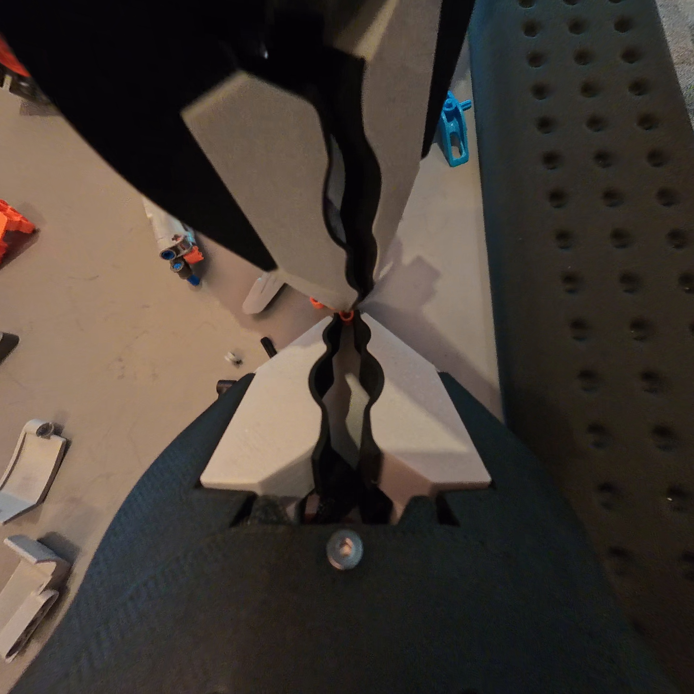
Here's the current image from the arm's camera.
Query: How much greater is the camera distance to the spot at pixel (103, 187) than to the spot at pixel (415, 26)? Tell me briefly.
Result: Just about 12.1 cm.
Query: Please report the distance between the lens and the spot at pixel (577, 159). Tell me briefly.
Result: Roughly 14.2 cm.
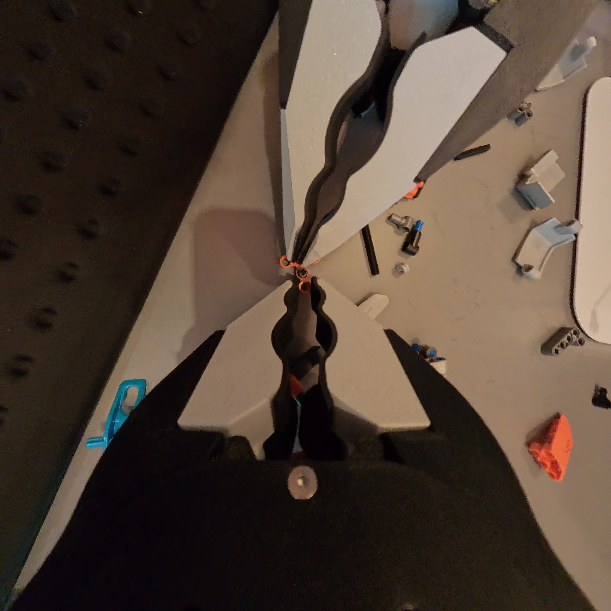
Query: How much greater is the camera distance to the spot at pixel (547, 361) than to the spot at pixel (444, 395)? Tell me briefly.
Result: Just about 12.1 cm.
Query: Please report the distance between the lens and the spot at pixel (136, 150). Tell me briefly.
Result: Roughly 12.3 cm.
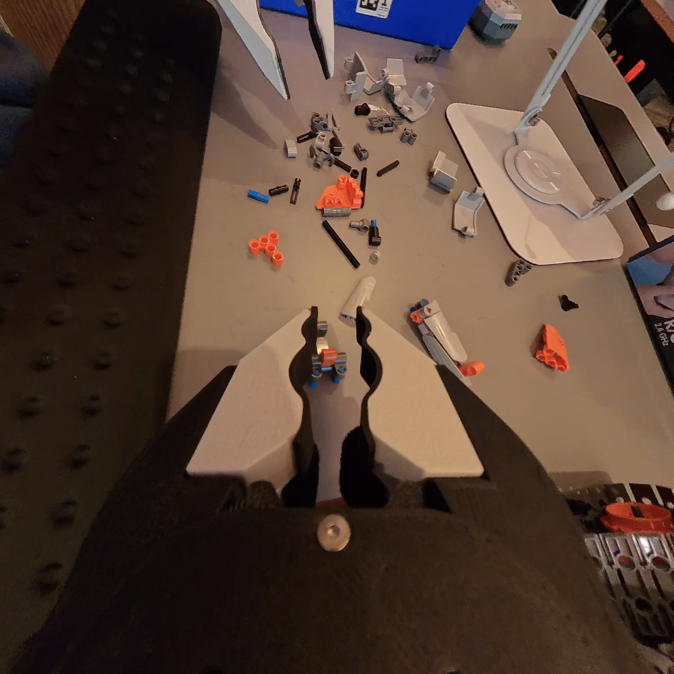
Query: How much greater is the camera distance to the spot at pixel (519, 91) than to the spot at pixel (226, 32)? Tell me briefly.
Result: Just about 11.6 cm.
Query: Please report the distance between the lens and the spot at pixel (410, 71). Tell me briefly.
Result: Roughly 34.5 cm.
